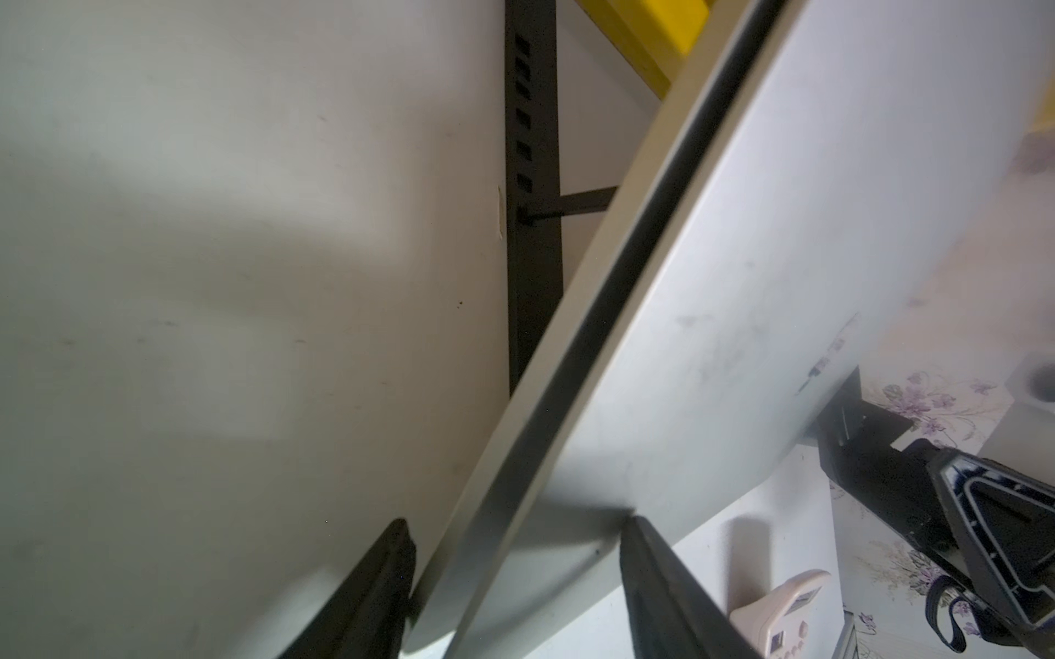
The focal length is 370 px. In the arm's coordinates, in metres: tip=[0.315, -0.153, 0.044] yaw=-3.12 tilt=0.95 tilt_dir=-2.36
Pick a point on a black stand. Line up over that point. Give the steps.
Black stand: at (533, 228)
Spot straight below the gripper: (442, 501)
Gap right in the image ≈ 0.039 m
Gap up in the image ≈ 0.096 m
Image right, in the arm's axes = (cos(yaw), sin(yaw)) = (cos(-3.12), sin(-3.12)) = (-1.000, -0.022)
Image up, in the arm's axes = (-sin(yaw), cos(yaw)) = (0.022, -1.000)
Move = gap right × image right + gap up × image up = 0.039 × (-1.000, -0.022) + 0.096 × (0.022, -1.000) = (-0.037, -0.097) m
New position = tip + move = (0.315, -0.153) + (-0.037, -0.097) = (0.278, -0.250) m
Distance to move = √((-0.037)² + (-0.097)²) = 0.104 m
Lined up already (within 0.02 m)? 0.104 ≥ 0.02, so no
